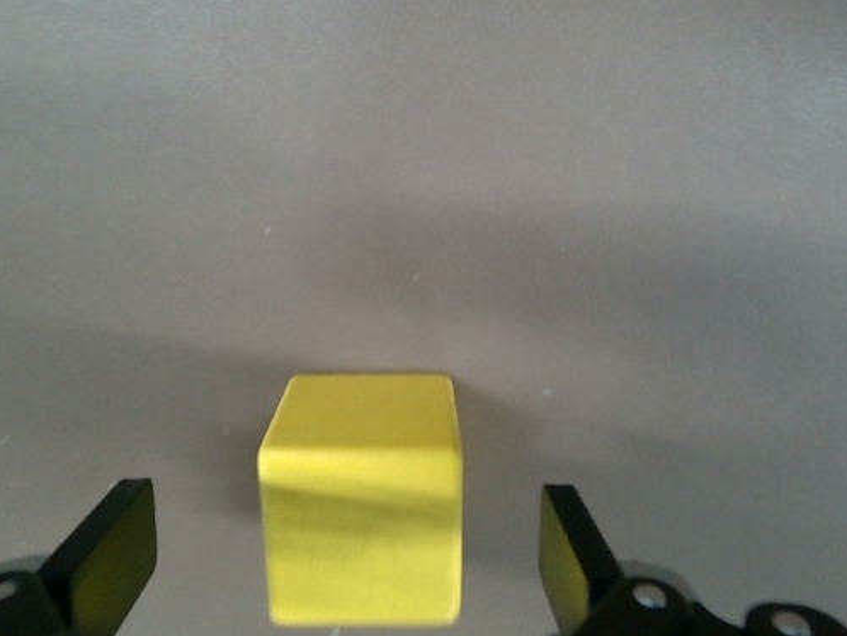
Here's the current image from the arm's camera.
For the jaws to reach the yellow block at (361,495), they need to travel 2 mm to the right, 4 mm up and 5 mm back.
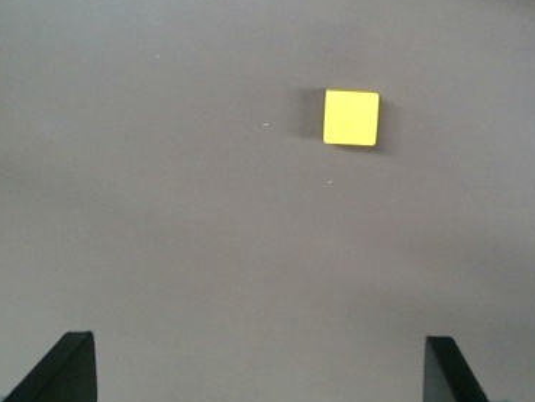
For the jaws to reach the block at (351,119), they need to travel 60 mm to the right, 42 mm up and 367 mm forward.
